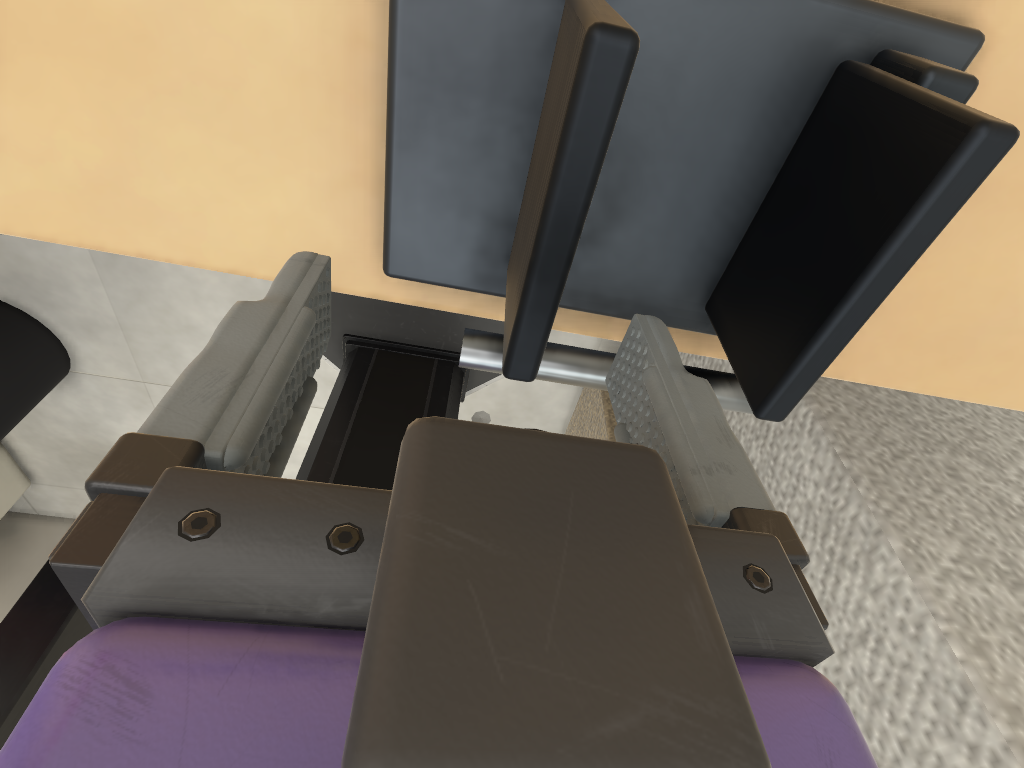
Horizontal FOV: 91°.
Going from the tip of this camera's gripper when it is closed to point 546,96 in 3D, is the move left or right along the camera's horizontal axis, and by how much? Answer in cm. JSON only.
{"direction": "right", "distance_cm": 2.1}

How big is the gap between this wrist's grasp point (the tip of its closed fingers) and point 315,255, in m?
0.05

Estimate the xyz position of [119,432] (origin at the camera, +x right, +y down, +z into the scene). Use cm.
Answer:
(-121.4, 15.0, 154.4)

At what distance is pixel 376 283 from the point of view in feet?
0.79

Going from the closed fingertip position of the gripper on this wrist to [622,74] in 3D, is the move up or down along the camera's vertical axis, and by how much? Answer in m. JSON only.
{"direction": "up", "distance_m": 0.047}

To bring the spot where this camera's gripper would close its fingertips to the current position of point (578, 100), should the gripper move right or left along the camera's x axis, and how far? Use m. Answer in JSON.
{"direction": "right", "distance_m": 0.024}

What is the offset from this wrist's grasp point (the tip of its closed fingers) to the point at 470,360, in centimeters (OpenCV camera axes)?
(-0.7, 1.0, 3.6)

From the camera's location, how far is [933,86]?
0.14 m

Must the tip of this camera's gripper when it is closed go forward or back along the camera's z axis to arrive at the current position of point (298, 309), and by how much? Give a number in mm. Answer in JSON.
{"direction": "back", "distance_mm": 39}

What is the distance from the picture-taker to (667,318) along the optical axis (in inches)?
9.19

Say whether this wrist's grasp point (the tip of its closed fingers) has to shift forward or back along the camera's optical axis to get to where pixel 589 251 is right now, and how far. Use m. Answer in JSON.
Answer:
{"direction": "forward", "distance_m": 0.054}

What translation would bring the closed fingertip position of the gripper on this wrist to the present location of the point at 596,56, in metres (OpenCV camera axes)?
(0.027, -0.049, -0.053)

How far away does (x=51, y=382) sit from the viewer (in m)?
1.30

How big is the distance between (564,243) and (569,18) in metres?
0.06

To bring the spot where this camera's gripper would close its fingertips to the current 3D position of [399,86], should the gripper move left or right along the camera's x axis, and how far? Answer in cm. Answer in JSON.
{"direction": "left", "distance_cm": 2.9}

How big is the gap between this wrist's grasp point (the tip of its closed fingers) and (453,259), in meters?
0.07

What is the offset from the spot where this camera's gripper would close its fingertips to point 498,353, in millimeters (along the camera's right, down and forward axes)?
(4, 7, 36)

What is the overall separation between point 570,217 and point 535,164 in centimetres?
4.7

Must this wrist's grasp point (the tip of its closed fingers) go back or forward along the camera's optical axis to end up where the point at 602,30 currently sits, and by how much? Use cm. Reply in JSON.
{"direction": "back", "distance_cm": 5.6}

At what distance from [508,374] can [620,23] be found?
0.10 meters
